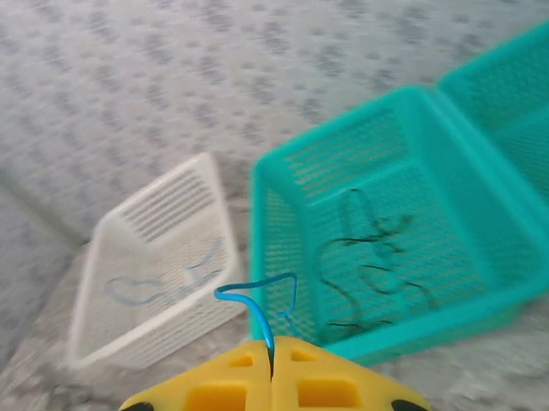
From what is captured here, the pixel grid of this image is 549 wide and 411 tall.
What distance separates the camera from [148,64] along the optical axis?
24.18 inches

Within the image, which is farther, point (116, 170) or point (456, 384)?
point (116, 170)

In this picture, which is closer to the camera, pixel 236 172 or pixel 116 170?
pixel 236 172

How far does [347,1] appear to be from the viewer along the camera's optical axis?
505 millimetres

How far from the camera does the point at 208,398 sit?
0.07 meters

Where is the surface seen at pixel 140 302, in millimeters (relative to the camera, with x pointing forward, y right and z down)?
(646, -227, 165)

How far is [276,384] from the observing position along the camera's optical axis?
6.8cm

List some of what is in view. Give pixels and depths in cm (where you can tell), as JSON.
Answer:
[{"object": "blue cable", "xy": [255, 307]}, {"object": "white basket", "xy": [151, 261], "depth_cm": 73.3}]

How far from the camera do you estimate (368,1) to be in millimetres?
501

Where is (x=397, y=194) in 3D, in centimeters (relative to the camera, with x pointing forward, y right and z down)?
(53.8, 17.0, -1.6)

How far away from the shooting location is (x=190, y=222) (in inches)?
29.47

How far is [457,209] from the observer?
1.516 feet

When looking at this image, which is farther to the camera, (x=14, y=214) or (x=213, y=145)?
(x=14, y=214)

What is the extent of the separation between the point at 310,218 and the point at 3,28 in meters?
0.58

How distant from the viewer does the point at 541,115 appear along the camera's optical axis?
0.51 m

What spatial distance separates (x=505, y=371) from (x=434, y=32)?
1.364 ft

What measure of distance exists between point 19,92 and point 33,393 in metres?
0.54

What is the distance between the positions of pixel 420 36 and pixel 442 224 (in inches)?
10.10
